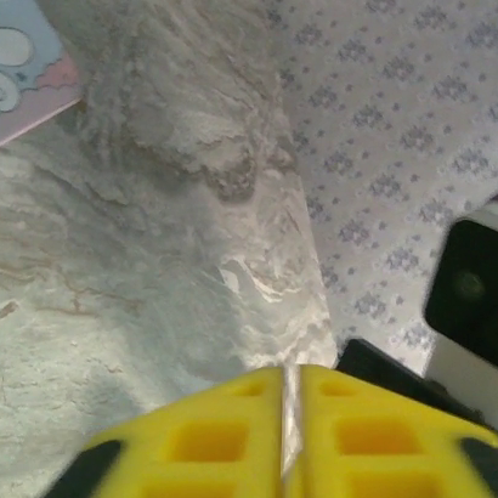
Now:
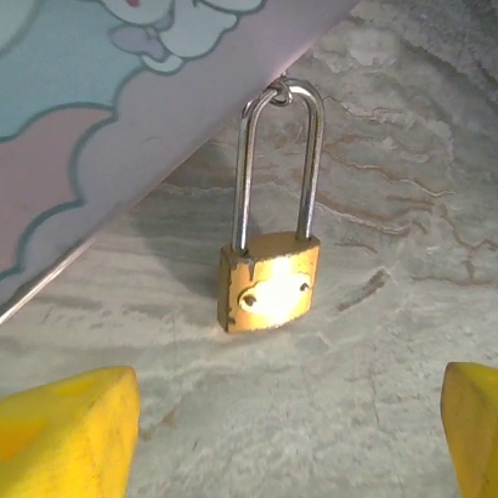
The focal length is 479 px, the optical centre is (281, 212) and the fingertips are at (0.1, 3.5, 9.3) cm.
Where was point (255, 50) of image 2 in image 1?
out of view
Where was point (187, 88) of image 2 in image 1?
out of view
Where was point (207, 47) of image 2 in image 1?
out of view
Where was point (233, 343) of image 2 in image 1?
out of view
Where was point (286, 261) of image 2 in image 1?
out of view
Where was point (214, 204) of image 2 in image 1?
out of view
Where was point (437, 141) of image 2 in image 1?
[57, 226]
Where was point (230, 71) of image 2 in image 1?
out of view
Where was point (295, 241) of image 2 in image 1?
out of view
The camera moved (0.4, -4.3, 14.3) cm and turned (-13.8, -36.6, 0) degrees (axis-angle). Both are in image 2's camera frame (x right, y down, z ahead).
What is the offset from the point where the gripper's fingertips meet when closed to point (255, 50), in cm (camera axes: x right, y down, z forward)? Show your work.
In image 1: out of view, so can't triangulate
Depth ~ 7.8 cm
Right of the camera = (x - centre x) * depth / focal length = (255 - 281) * 7.8 / 479 = -0.4 cm
Down from the camera = (y - centre y) * depth / focal length = (50 - 212) * 7.8 / 479 = -2.6 cm
From the fingertips = (right, down, depth) - fingertips = (-0.4, -2.6, 7.8) - (0.1, 3.5, 9.3) = (-0.5, -6.1, -1.5) cm
Between the fingers? no
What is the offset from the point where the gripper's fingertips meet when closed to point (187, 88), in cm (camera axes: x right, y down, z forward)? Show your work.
In image 1: out of view, so can't triangulate
Depth ~ 7.3 cm
Right of the camera = (x - centre x) * depth / focal length = (187 - 281) * 7.3 / 479 = -1.4 cm
Down from the camera = (y - centre y) * depth / focal length = (88 - 212) * 7.3 / 479 = -1.9 cm
From the fingertips = (right, down, depth) - fingertips = (-1.4, -1.9, 7.3) - (0.1, 3.5, 9.3) = (-1.5, -5.4, -2.0) cm
Between the fingers? no
